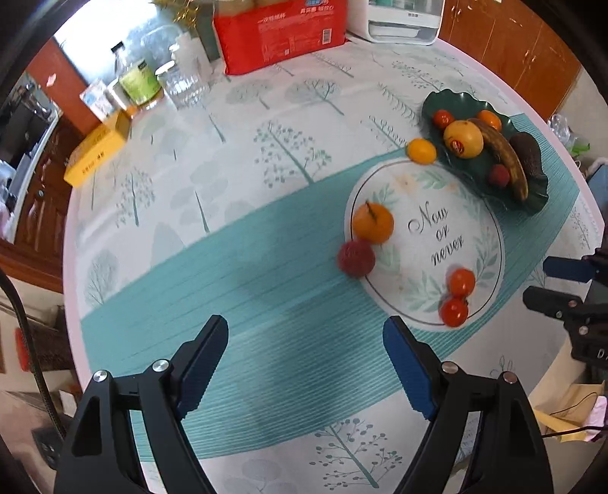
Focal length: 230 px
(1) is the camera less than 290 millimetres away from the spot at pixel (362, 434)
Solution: Yep.
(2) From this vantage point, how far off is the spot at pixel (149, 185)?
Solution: 282 millimetres.
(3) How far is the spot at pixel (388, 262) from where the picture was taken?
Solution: 219 millimetres.
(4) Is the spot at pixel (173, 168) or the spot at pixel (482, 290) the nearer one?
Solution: The spot at pixel (482, 290).
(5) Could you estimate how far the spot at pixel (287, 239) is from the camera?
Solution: 235 millimetres.
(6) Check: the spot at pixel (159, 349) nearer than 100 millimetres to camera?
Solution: Nope.
